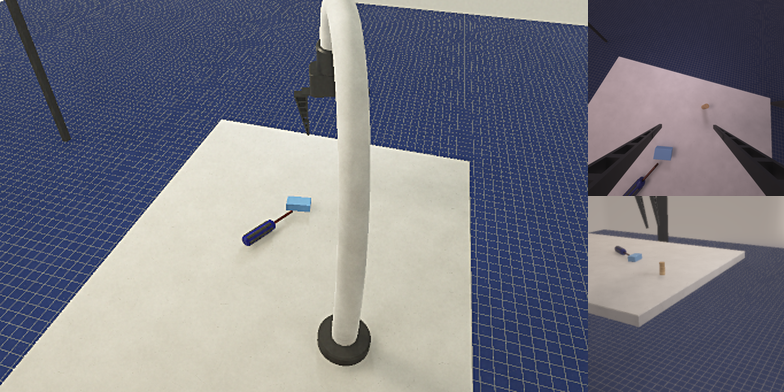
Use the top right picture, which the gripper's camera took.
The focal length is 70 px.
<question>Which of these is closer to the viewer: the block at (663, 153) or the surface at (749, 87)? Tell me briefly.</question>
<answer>That would be the block at (663, 153).</answer>
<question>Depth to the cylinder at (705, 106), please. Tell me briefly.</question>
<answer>23.8 centimetres, roughly.</answer>
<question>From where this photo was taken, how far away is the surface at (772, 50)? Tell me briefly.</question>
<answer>Somewhere near 154.2 centimetres.</answer>
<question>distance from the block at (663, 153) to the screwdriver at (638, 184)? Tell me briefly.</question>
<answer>It comes to 9.6 centimetres.</answer>
